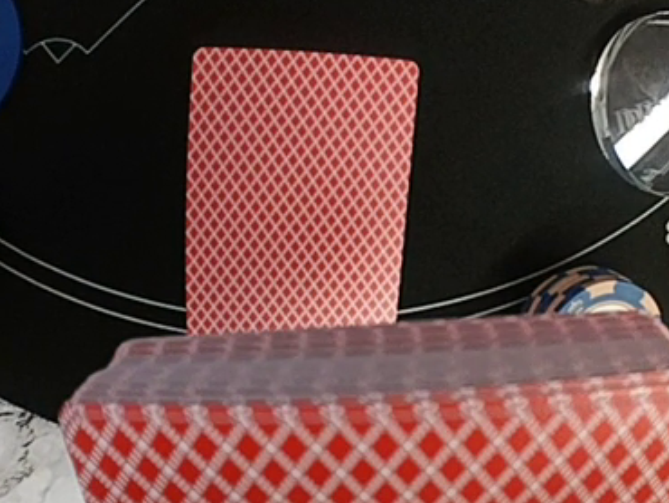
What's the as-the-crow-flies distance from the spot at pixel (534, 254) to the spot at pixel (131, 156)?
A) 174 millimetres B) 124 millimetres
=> B)
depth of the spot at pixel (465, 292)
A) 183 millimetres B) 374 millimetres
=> A)
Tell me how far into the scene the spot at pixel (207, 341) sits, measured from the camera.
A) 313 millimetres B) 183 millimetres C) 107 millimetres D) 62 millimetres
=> D)
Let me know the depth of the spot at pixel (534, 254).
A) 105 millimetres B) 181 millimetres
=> B)
